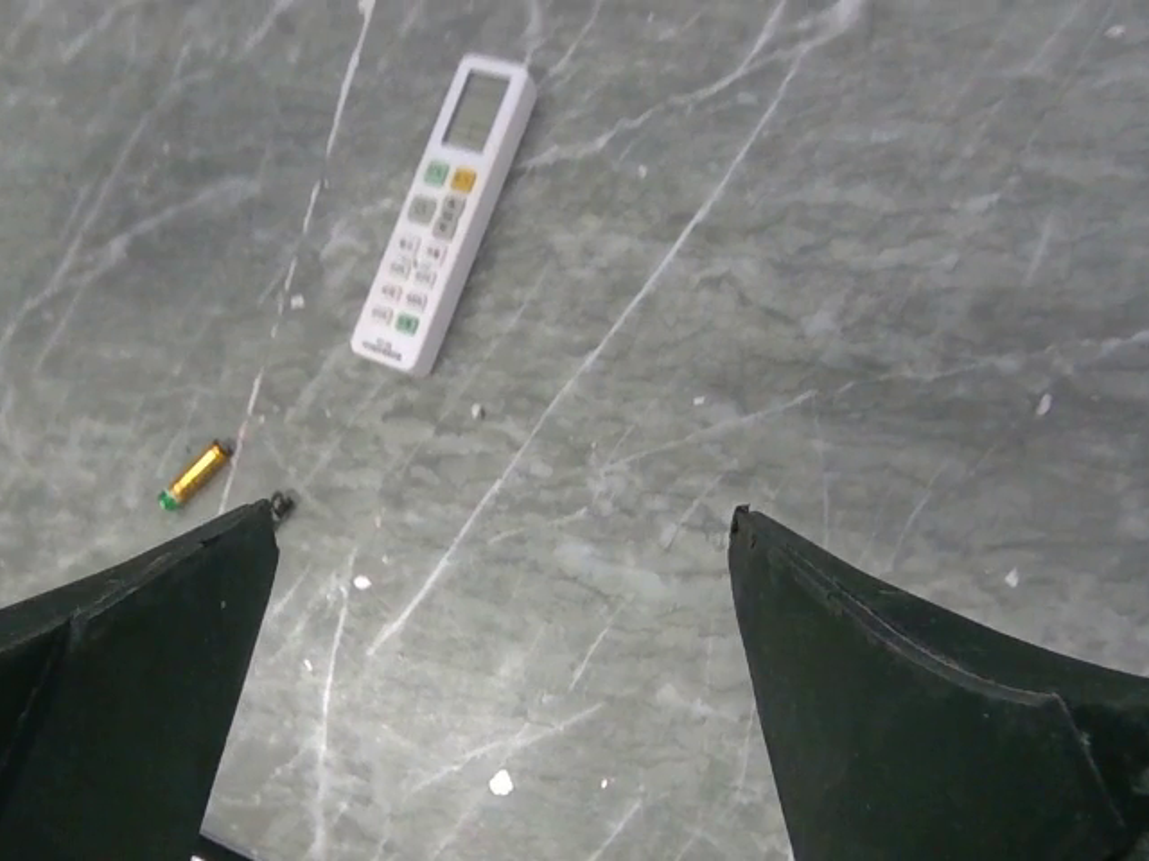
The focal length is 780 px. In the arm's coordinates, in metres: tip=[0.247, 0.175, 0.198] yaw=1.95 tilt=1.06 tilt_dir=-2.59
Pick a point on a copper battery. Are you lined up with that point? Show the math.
Copper battery: pixel (209, 461)
Where the gripper would land, going straight down: (648, 541)
Error right in the image ≈ -0.210 m
Error up in the image ≈ 0.040 m
Image right, in the arm's axes = (cos(yaw), sin(yaw)) = (cos(1.95), sin(1.95)) = (-0.370, 0.929)
Image up, in the arm's axes = (-sin(yaw), cos(yaw)) = (-0.929, -0.370)
Move = error right × image right + error up × image up = -0.210 × (-0.370, 0.929) + 0.040 × (-0.929, -0.370) = (0.041, -0.210) m
New position = tip + move = (0.247, 0.175) + (0.041, -0.210) = (0.288, -0.035) m
Length of the move = √(0.041² + (-0.210)²) = 0.214 m
Lined up (within 0.02 m)? 0.214 ≥ 0.02, so no
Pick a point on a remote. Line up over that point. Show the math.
Remote: pixel (489, 99)
Where the gripper would land, going straight down: (648, 541)
Error right in the image ≈ -0.062 m
Error up in the image ≈ 0.198 m
Image right, in the arm's axes = (cos(yaw), sin(yaw)) = (cos(1.95), sin(1.95)) = (-0.370, 0.929)
Image up, in the arm's axes = (-sin(yaw), cos(yaw)) = (-0.929, -0.370)
Move = error right × image right + error up × image up = -0.062 × (-0.370, 0.929) + 0.198 × (-0.929, -0.370) = (-0.161, -0.131) m
New position = tip + move = (0.247, 0.175) + (-0.161, -0.131) = (0.086, 0.044) m
Length of the move = √((-0.161)² + (-0.131)²) = 0.208 m
Lined up to begin with (within 0.02 m)? 0.208 ≥ 0.02, so no
